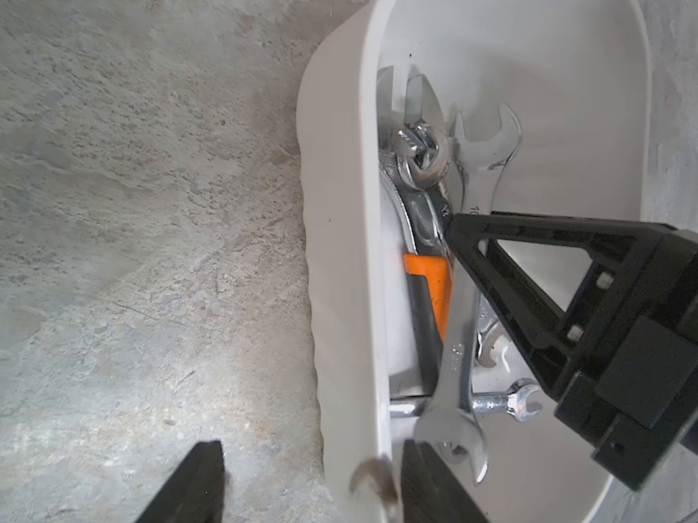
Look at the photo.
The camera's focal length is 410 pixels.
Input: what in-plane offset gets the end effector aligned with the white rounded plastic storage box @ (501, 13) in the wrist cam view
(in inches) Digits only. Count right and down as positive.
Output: 3.0, -3.2
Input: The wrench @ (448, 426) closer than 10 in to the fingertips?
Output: yes
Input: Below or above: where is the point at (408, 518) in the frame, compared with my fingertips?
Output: below
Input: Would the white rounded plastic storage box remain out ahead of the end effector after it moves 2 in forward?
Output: yes
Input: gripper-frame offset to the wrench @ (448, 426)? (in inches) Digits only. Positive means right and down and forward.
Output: 2.5, 3.8, 3.1
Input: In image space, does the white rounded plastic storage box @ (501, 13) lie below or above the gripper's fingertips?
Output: above
